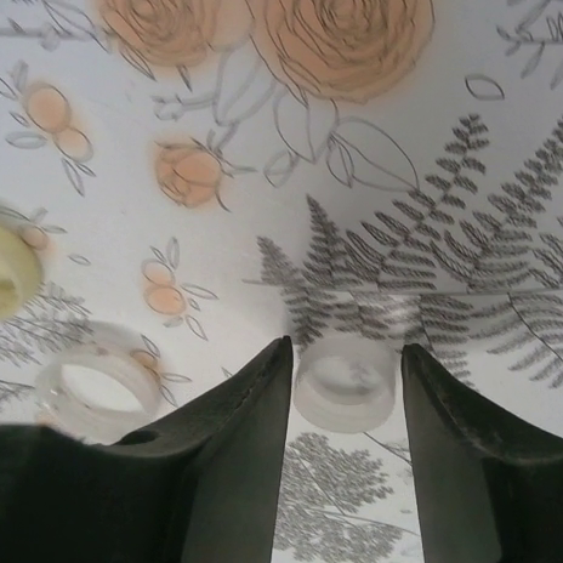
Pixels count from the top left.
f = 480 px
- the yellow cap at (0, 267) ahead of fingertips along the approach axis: 2 centimeters
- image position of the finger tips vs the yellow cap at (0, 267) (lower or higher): lower
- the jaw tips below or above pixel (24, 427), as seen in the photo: above
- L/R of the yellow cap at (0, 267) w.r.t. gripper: left
